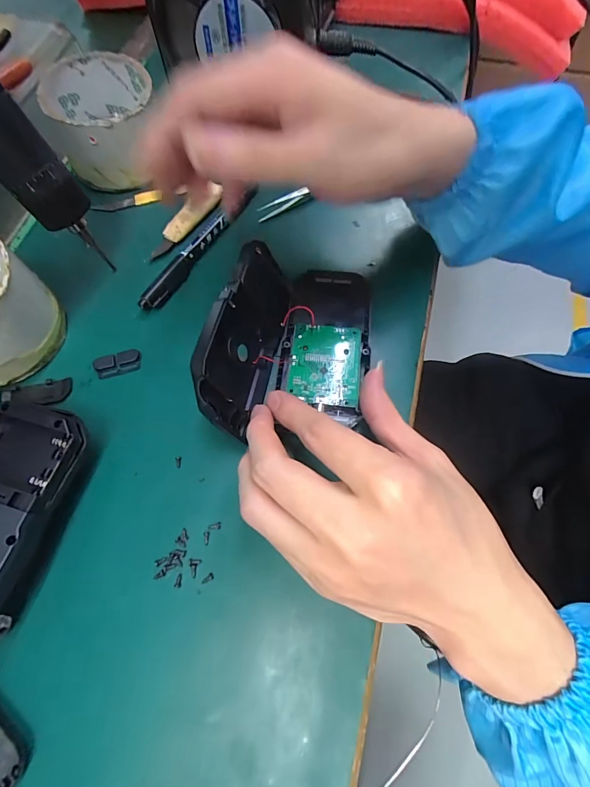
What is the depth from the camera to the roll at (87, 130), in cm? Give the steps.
Edge pixels: (95, 50), (95, 190)
Physical span across the view ≈ 10.9 cm
Span in pixels = 190 − 50 = 140 px
Focal length ≈ 380 px
Distance = focal length × physical span ÷ span in pixels = 380 × 10.9 ÷ 140 = 29.6 cm
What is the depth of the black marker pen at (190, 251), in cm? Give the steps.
Edge pixels: (253, 189), (145, 312)
Physical span across the view ≈ 12.1 cm
Span in pixels = √((253 − 145)² + (312 − 189)²) = 164 px
Distance = focal length × physical span ÷ span in pixels = 380 × 12.1 ÷ 164 = 28.0 cm
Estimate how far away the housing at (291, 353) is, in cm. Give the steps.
Edge pixels: (245, 244), (245, 442)
Physical span across the view ≈ 11.9 cm
Span in pixels = 442 − 244 = 198 px
Distance = focal length × physical span ÷ span in pixels = 380 × 11.9 ÷ 198 = 22.8 cm
